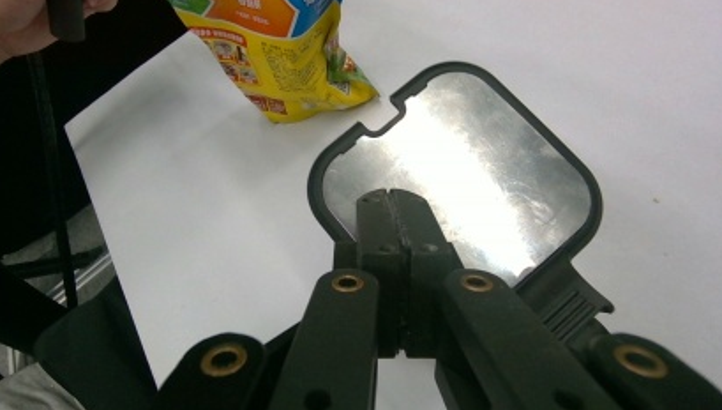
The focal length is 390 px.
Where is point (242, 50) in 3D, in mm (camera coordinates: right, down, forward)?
(-73, -96, 235)

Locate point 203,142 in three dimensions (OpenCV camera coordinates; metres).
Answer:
(-0.140, -0.056, 0.340)

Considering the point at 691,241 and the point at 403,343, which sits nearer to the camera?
the point at 403,343

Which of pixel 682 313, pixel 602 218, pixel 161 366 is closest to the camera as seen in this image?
pixel 682 313

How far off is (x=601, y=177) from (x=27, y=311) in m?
0.57

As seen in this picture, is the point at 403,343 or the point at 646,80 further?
the point at 646,80

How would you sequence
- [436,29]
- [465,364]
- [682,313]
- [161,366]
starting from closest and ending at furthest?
[465,364] < [682,313] < [161,366] < [436,29]

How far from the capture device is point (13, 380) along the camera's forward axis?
0.995ft

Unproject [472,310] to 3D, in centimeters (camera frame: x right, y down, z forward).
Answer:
(1.9, 1.8, 6.4)

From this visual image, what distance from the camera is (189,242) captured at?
28.7cm

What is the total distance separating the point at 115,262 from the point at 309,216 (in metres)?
0.17

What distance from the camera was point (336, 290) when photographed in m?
0.07

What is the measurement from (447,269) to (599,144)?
0.19 meters

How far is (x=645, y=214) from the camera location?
0.20m

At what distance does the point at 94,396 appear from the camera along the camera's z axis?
254 millimetres

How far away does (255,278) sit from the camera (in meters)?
0.25

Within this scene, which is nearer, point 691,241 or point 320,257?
point 691,241

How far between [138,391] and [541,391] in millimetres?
279

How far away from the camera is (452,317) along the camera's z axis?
0.223 ft

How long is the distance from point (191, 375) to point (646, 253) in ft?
0.69

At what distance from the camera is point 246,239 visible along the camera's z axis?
0.27 metres

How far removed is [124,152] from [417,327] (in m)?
0.39

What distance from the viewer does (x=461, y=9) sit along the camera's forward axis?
1.059ft
